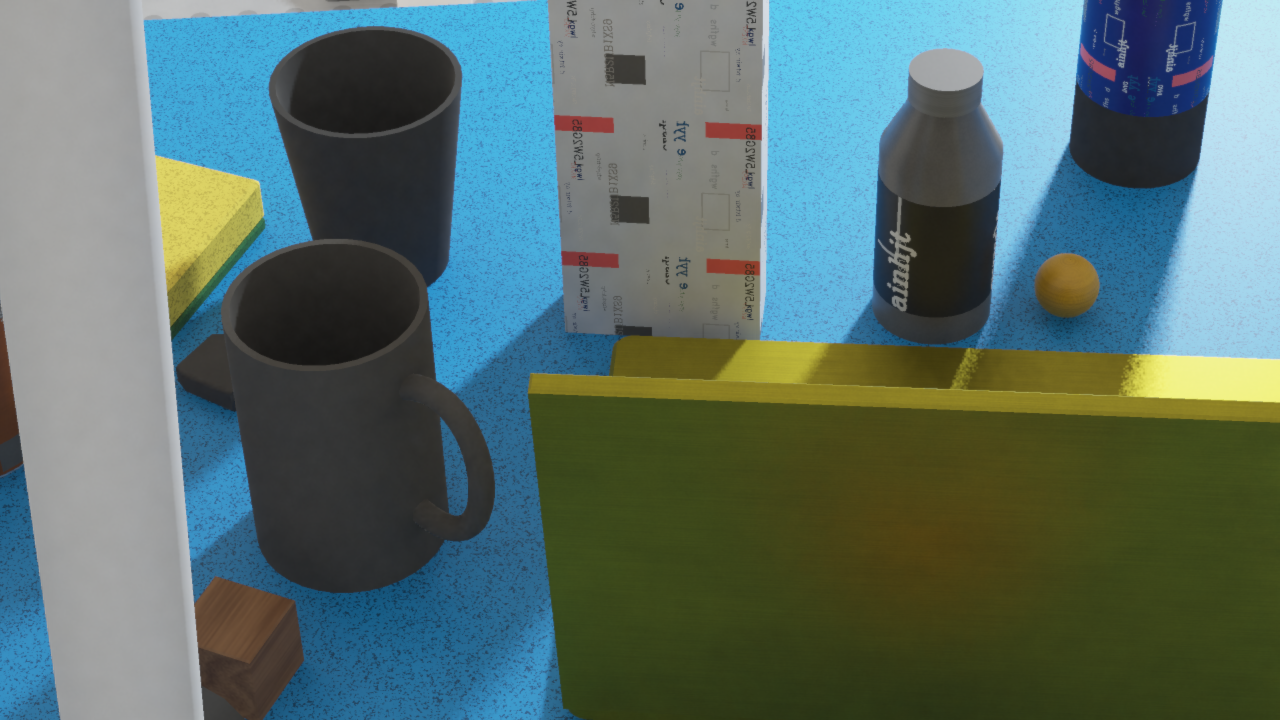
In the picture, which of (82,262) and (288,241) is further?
(288,241)

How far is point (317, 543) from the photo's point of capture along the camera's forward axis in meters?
1.016

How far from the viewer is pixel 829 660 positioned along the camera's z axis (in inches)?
36.78

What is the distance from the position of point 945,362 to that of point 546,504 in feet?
0.935

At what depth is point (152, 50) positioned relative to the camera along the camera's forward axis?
1314 mm

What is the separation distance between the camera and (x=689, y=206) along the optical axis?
109.3 centimetres

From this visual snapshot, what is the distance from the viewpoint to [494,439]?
1.096m

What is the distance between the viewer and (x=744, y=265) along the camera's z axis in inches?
43.70

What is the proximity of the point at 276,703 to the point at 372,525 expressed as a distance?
2.98 inches

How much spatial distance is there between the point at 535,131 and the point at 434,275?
118 millimetres

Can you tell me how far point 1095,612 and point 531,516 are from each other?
25.6 centimetres

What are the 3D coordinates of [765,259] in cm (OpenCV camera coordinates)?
(5.4, -4.3, 114.5)

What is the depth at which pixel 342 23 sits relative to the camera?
132.8cm

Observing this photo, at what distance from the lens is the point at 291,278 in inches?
40.08

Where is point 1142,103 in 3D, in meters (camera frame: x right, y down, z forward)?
(0.222, -0.113, 1.182)

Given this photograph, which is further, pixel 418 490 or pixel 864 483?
pixel 418 490

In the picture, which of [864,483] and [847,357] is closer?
[864,483]
